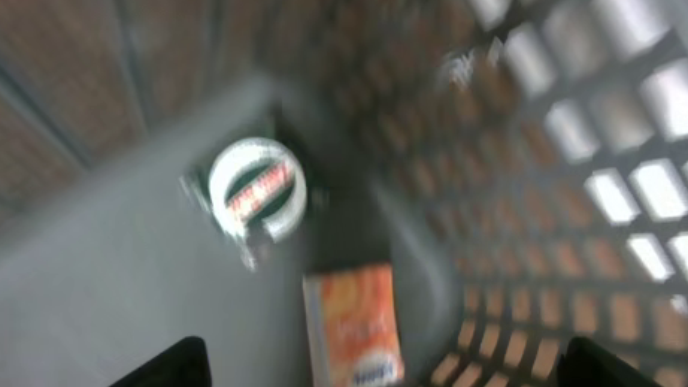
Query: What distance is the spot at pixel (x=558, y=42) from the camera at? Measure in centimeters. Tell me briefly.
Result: In camera coordinates, the spot at pixel (x=558, y=42) has a depth of 18.8 centimetres.
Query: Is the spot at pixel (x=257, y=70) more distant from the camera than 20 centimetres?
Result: Yes
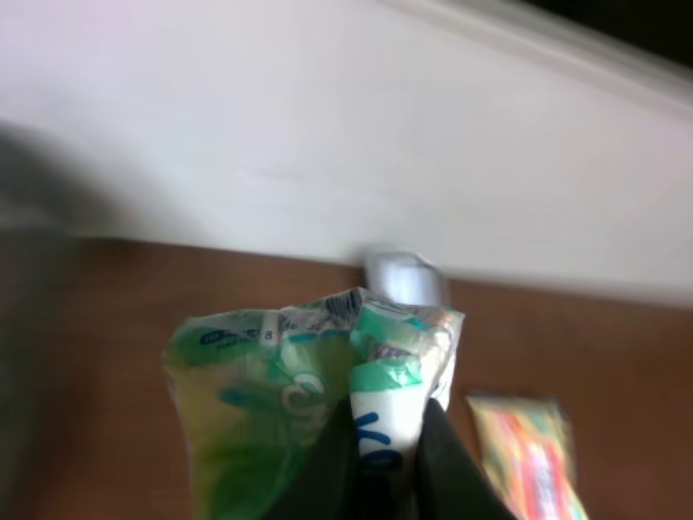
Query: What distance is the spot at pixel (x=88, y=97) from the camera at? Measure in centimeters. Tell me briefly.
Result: In camera coordinates, the spot at pixel (x=88, y=97) has a depth of 40.4 centimetres.
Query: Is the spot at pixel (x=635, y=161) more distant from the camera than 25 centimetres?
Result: Yes
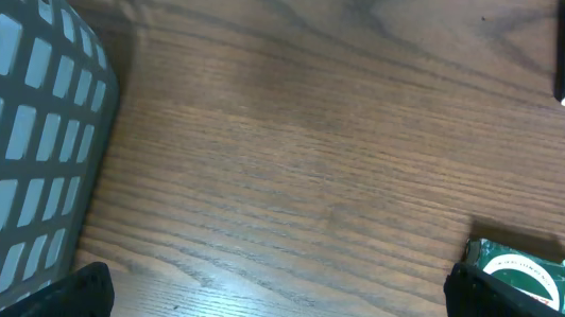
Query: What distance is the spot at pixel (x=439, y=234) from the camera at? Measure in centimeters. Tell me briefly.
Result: In camera coordinates, the spot at pixel (x=439, y=234) has a depth of 27.8 centimetres.
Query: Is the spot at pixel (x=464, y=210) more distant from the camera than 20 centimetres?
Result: Yes
